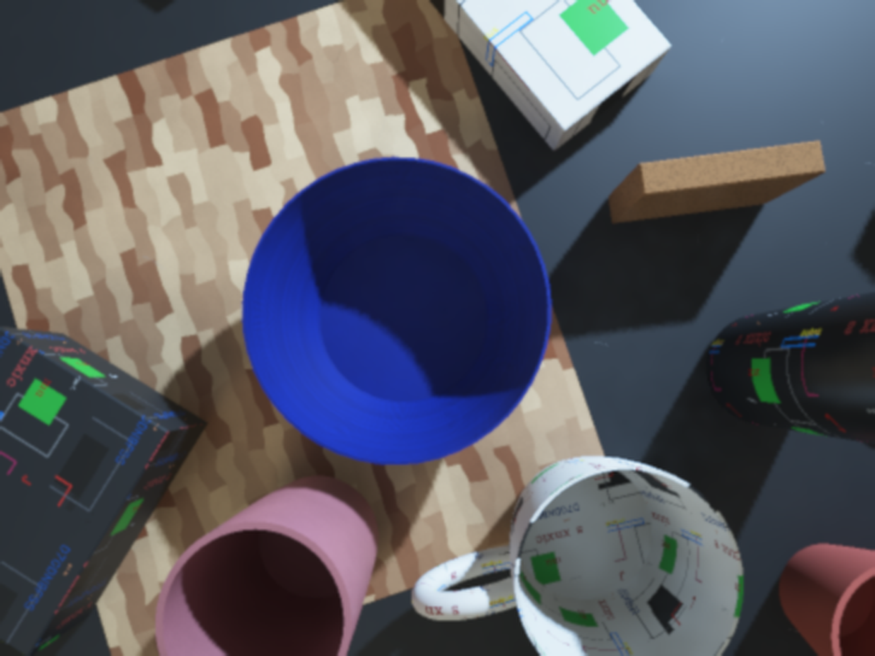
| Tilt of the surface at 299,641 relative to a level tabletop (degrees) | 89 |
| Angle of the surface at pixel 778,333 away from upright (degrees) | 0 |
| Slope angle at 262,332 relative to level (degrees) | 69 |
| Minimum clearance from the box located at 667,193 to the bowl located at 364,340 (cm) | 5.0 |
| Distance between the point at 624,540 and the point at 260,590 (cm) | 16.9 |
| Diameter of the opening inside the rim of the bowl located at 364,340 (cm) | 12.4 |
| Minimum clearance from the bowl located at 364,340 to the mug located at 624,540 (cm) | 2.9 |
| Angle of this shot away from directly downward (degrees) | 4 |
